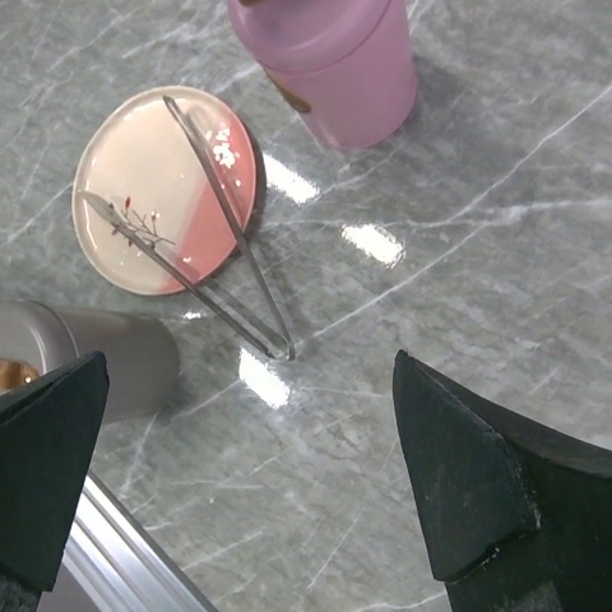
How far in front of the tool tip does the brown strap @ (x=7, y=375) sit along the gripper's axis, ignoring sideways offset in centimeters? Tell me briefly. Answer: Around 9.5 centimetres forward.
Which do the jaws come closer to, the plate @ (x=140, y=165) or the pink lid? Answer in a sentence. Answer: The pink lid is nearest.
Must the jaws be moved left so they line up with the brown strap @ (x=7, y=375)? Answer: Yes.
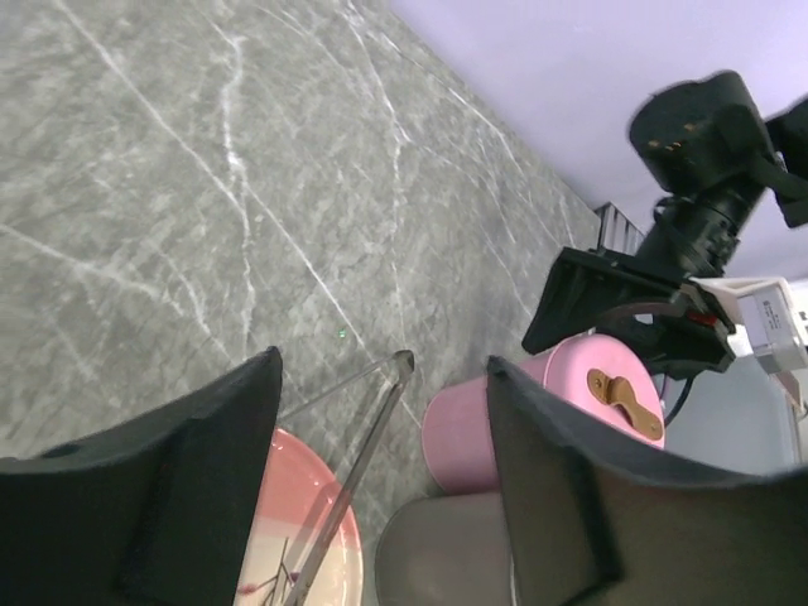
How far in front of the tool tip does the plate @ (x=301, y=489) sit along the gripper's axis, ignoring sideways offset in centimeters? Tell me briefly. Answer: Around 3.9 centimetres forward.
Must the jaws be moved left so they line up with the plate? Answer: Yes.
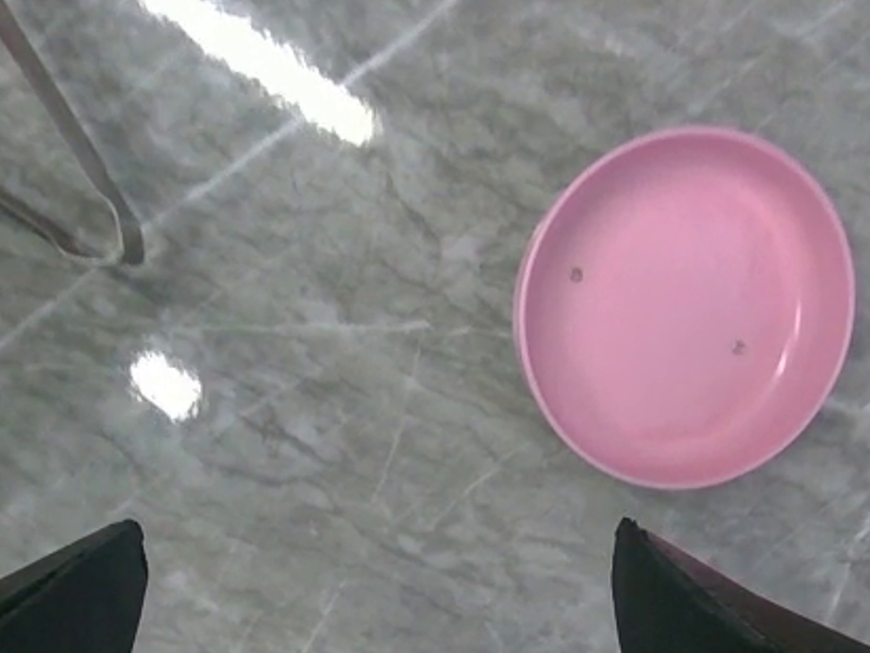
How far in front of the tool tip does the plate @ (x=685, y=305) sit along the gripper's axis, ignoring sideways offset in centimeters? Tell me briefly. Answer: Around 13.5 centimetres forward.
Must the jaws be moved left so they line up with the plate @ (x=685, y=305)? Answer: No.
